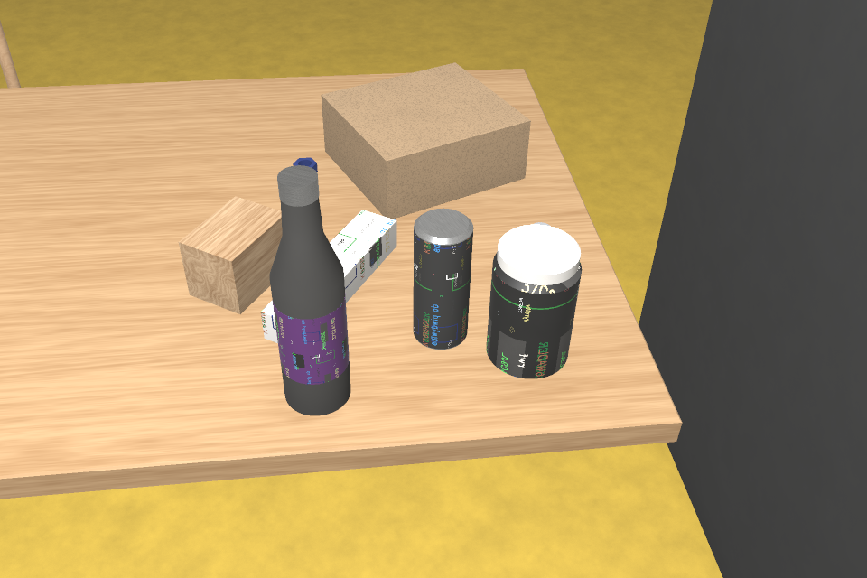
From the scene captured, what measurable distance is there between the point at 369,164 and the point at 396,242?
0.336 feet

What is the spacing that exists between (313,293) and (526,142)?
449 mm

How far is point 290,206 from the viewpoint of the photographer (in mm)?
651

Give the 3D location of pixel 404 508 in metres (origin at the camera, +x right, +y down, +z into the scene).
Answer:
(-0.050, 0.370, 1.477)

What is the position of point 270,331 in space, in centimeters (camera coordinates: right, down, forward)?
(-15.6, 4.1, 83.8)

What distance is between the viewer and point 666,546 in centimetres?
142.8

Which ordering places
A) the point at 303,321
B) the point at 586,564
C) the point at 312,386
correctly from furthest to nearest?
the point at 586,564 > the point at 312,386 > the point at 303,321

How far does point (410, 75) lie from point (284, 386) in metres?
0.500

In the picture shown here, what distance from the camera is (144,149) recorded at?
1115mm

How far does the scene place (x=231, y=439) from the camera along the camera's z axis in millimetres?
753

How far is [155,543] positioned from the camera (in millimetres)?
1416

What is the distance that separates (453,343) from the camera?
83.6 cm

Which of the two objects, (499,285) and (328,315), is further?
(499,285)

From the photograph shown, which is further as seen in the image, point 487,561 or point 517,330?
point 487,561

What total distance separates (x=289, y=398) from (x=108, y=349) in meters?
0.195

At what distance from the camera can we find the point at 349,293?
89.3 centimetres

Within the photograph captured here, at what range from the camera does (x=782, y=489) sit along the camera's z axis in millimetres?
1175
